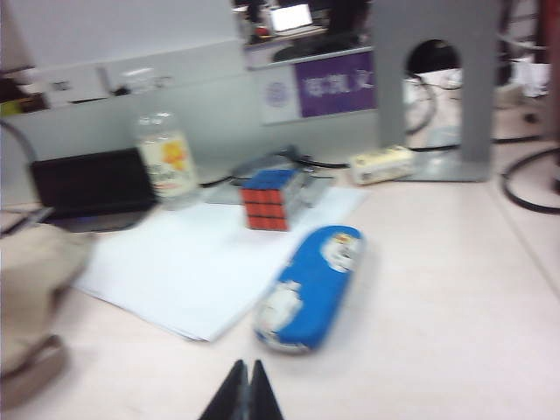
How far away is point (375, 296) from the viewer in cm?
34.0

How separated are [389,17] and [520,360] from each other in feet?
1.334

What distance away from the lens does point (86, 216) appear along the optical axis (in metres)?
0.654

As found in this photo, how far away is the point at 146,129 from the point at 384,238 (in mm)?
359

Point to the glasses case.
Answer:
[308, 287]

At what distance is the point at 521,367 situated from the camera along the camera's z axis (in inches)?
10.02

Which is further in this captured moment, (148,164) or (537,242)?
(148,164)

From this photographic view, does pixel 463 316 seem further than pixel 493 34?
No

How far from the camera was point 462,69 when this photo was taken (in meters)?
0.483

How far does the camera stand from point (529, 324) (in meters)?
0.283

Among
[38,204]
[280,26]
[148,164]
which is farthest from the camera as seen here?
[280,26]

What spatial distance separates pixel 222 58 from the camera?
714 mm

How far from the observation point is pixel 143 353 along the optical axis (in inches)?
13.15

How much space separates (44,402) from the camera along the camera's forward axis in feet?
1.011

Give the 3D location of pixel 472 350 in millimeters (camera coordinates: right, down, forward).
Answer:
(128, 97, 273)

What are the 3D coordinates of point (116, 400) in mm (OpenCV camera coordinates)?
(-124, 141, 295)

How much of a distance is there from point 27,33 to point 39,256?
68.6 centimetres

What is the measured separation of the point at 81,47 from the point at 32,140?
0.244m
